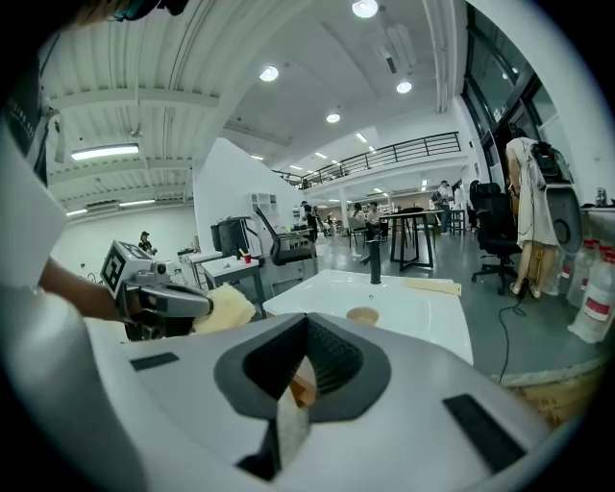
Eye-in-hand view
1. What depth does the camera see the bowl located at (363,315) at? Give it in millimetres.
roughly 487 mm
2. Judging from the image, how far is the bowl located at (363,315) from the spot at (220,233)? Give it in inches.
roughly 116.9 in
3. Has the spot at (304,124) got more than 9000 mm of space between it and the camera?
no
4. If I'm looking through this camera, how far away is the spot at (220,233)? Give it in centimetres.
roughly 266.2 cm
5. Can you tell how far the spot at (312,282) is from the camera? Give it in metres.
roughly 0.682 m
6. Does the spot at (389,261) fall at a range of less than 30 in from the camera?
no
